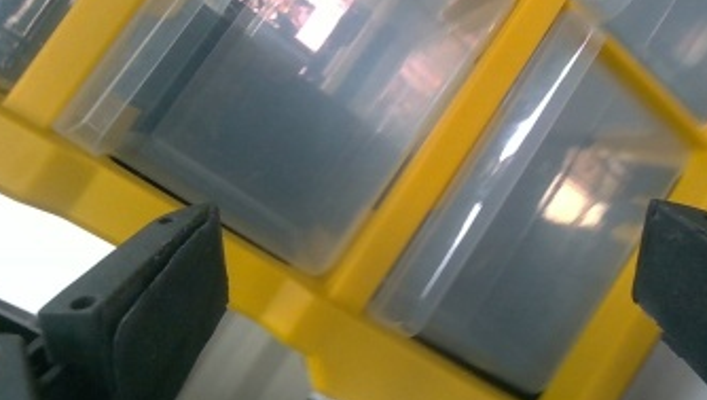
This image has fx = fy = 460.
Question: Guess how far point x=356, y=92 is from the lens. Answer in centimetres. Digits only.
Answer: 13.9

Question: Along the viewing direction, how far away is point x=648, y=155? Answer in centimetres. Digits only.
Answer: 16.2

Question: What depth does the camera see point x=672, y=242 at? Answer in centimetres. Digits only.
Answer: 8.1

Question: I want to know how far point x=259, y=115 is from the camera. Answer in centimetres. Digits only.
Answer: 13.4

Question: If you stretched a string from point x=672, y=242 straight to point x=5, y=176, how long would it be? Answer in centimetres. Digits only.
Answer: 14.3

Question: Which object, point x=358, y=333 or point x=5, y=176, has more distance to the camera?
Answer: point x=358, y=333

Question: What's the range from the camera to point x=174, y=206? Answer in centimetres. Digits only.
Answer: 11.9

